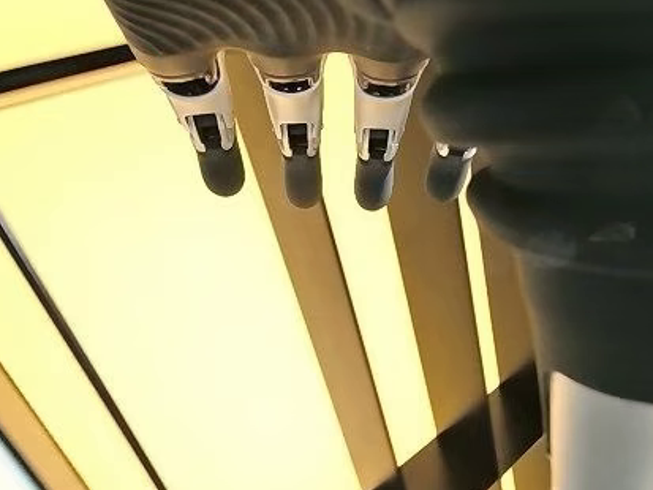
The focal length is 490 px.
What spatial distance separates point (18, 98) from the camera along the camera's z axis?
296mm

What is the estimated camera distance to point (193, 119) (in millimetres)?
125

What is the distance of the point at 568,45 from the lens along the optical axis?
0.046 meters

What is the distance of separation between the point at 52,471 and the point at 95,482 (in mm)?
40

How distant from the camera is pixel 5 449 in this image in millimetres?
261

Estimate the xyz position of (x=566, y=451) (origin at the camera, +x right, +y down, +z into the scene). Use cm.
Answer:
(3.1, 2.7, 6.1)

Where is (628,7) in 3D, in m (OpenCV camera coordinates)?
(0.024, -0.019, 0.042)

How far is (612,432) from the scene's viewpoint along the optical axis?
0.185 ft

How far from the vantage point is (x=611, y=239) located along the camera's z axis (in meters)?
0.050

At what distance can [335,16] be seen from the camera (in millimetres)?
64

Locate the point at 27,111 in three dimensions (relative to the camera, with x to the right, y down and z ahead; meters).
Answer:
(-0.177, -0.078, 0.300)

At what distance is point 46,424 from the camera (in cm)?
31.7

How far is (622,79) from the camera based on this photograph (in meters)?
0.045

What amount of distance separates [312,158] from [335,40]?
0.301 ft

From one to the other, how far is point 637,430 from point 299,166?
12.5 cm

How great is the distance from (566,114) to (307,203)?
0.431 feet
